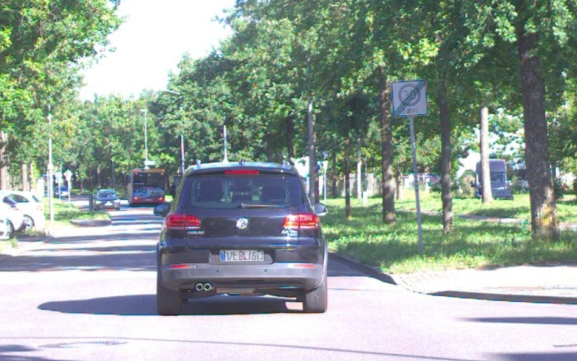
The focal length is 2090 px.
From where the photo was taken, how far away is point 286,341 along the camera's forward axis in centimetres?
1793

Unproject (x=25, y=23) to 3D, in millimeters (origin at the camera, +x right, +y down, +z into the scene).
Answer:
(-7040, -4190, 56413)

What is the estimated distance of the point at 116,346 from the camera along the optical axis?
58.2 feet

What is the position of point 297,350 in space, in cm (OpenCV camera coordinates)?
(7, 135, 1668)

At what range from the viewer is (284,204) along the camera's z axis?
21.6 metres

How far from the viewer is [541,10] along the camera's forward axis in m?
31.8

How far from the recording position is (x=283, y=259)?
69.9 feet

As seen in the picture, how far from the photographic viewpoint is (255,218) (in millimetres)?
21308

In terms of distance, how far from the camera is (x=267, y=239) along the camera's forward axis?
70.8 ft

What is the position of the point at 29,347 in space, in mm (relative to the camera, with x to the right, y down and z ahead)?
(-2222, 1421, 17973)

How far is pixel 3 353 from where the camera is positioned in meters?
17.4

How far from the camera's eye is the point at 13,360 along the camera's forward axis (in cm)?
1661
